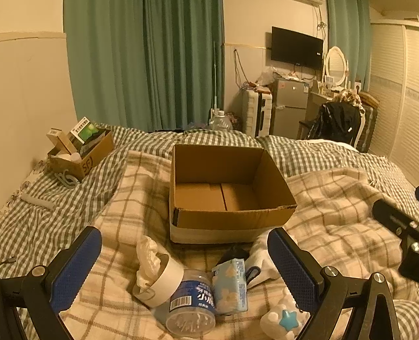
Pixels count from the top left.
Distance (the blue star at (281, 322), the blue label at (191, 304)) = 4 in
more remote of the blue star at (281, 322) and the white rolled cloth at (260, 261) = the white rolled cloth
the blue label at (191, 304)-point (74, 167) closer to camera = the blue label at (191, 304)
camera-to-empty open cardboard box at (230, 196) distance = 19 in
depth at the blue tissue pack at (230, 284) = 9 in
